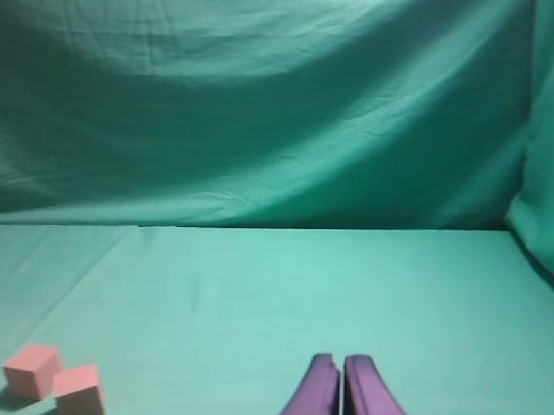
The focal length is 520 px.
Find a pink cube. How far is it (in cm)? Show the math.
Pixel: (32, 370)
Edges: (32, 345), (32, 398)
Span in pixels = 398 - 345 = 53 px
Real span ≈ 4.2 cm
Depth = focal length · real span / span in pixels = 520 · 4.2 / 53 = 41.2 cm
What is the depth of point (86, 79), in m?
0.703
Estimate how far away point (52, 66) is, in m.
0.700
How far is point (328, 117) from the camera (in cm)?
70.2
